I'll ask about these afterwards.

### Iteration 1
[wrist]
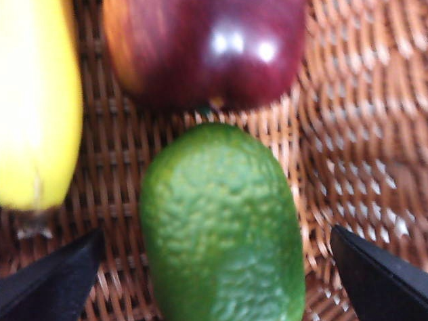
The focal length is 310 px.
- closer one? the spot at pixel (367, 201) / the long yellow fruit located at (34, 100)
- The long yellow fruit located at (34, 100), by the look of it.

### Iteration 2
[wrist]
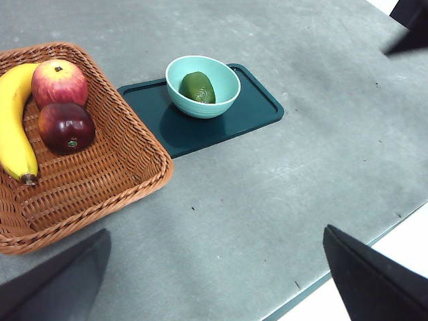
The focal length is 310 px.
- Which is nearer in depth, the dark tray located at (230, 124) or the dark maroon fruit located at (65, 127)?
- The dark maroon fruit, I think.
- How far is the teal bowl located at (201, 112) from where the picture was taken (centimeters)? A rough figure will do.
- Approximately 47 cm.
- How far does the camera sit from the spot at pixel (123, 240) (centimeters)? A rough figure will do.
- Approximately 36 cm.

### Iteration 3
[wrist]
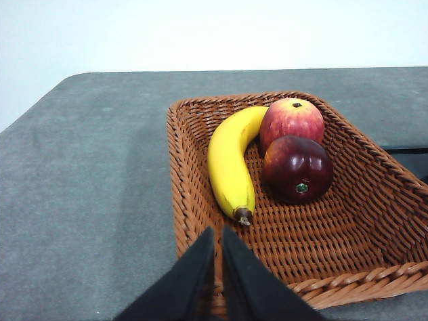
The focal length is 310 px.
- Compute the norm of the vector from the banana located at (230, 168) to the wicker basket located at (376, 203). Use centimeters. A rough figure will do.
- Roughly 13 cm.
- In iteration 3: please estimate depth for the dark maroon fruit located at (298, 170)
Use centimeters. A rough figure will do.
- The camera is 27 cm from the dark maroon fruit located at (298, 170).

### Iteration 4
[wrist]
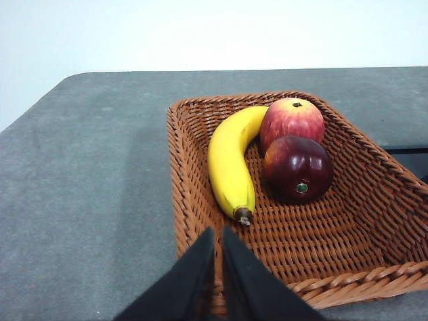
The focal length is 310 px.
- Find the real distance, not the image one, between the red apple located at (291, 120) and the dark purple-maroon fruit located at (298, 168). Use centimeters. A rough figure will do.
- roughly 7 cm
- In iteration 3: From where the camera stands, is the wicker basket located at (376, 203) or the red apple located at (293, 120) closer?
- The wicker basket is closer.
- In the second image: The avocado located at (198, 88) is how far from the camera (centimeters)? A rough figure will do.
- The camera is 49 cm from the avocado located at (198, 88).
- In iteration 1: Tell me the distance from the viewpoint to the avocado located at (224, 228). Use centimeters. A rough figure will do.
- Somewhere near 9 cm.
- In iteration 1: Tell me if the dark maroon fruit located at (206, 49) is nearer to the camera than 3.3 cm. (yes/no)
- No.
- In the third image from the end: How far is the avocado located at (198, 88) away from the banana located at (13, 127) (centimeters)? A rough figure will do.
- roughly 25 cm
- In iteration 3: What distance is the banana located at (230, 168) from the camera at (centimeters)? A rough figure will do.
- I'd say 28 cm.
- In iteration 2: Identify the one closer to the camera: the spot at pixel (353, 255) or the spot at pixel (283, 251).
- The nearer one is the spot at pixel (353, 255).
